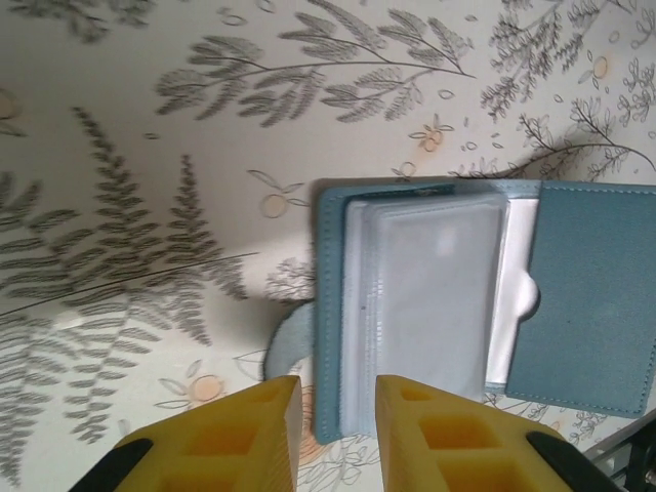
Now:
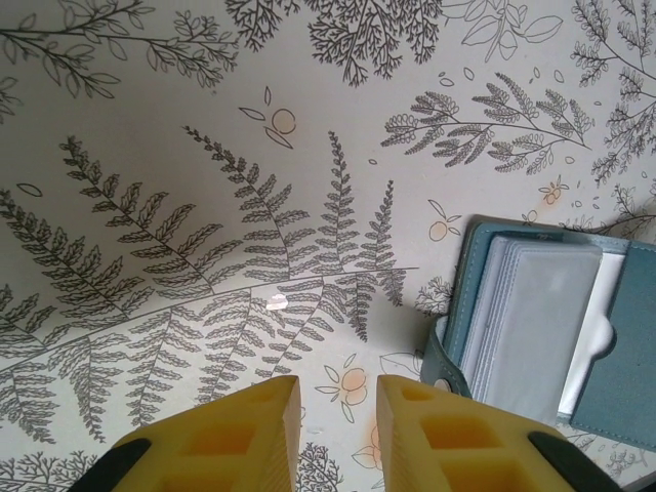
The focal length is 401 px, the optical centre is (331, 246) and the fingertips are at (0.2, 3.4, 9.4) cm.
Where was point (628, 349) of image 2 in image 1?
[555, 305]
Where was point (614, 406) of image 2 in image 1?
[549, 369]
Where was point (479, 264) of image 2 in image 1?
[337, 238]
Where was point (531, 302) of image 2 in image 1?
[414, 273]
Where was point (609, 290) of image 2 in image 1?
[526, 241]
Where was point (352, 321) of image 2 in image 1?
[182, 325]
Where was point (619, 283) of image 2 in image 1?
[536, 231]
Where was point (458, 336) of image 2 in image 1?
[330, 322]
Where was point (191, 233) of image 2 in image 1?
out of view
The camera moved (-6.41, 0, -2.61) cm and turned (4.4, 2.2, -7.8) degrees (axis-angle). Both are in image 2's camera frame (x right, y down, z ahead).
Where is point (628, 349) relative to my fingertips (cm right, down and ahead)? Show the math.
Match in image 1: (555, 305)
Lens distortion: small
Without the rotation = (555, 305) rotated by (-4.4, -2.2, 7.8) degrees = (527, 364)
Disparity in x = 527 - 628 = -101 px
Pixels from centre = 527 - 331 = 196 px
Depth = (focal length · move right - pixels from centre · move ahead) / disparity = (401 · (-6.41) - 196 · (-2.61)) / (-101) = (-2570.41 - (-511.56)) / (-101) = -2058.85 / (-101) = 20.4 cm
Right of the camera ≈ 15.4 cm
Down from the camera ≈ 5.3 cm
Offset = (right, down, depth) - fingertips = (15.4, 5.3, 20.4) - (0.2, 3.4, 9.4) = (15.2, 1.9, 11.0) cm
Between the fingers? no
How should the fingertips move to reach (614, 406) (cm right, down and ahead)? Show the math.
Match in image 1: (549, 369)
Lens distortion: small
Without the rotation = (549, 369) rotated by (-4.4, -2.2, 7.8) degrees = (515, 429)
Disparity in x = 515 - 614 = -99 px
Pixels from centre = 515 - 331 = 184 px
Depth = (focal length · move right - pixels from centre · move ahead) / disparity = (401 · (-6.41) - 184 · (-2.61)) / (-99) = (-2570.41 - (-480.24)) / (-99) = -2090.17 / (-99) = 21.1 cm
Right of the camera ≈ 15.1 cm
Down from the camera ≈ 8.5 cm
Offset = (right, down, depth) - fingertips = (15.1, 8.5, 21.1) - (0.2, 3.4, 9.4) = (14.9, 5.1, 11.7) cm
Between the fingers? no
